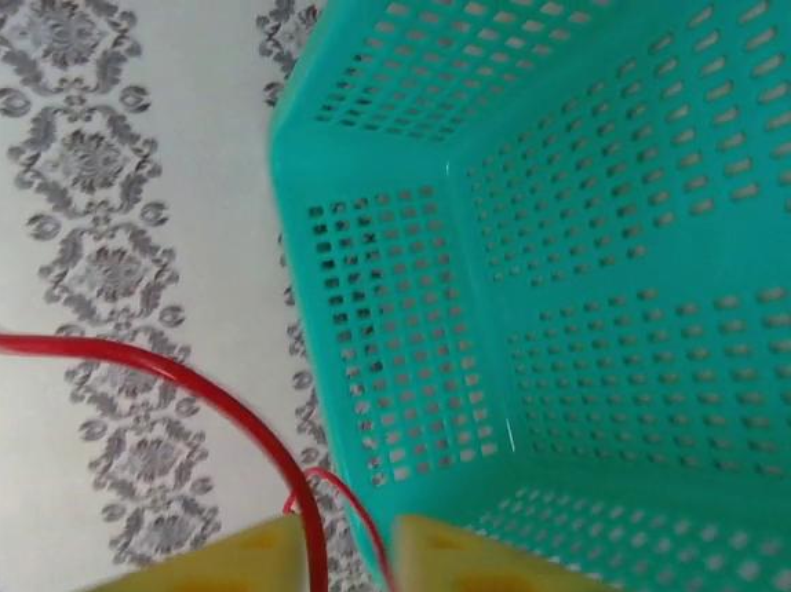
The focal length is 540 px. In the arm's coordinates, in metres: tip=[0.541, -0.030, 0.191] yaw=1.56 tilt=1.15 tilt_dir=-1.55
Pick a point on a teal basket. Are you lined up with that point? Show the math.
Teal basket: pixel (572, 276)
Spot straight below the gripper: right of the picture
Offset right in the picture ≈ -0.115 m
Offset up in the picture ≈ -0.019 m
Picture right, in the arm's axes = (cos(yaw), sin(yaw)) = (cos(1.56), sin(1.56)) = (0.011, 1.000)
Picture up, in the arm's axes = (-sin(yaw), cos(yaw)) = (-1.000, 0.011)
Move = offset right × picture right + offset up × picture up = -0.115 × (0.011, 1.000) + (-0.019) × (-1.000, 0.011) = (0.018, -0.115) m
New position = tip + move = (0.541, -0.030) + (0.018, -0.115) = (0.559, -0.145) m
Distance to move = √(0.018² + (-0.115)²) = 0.116 m
Lined up (within 0.02 m)? 0.116 ≥ 0.02, so no
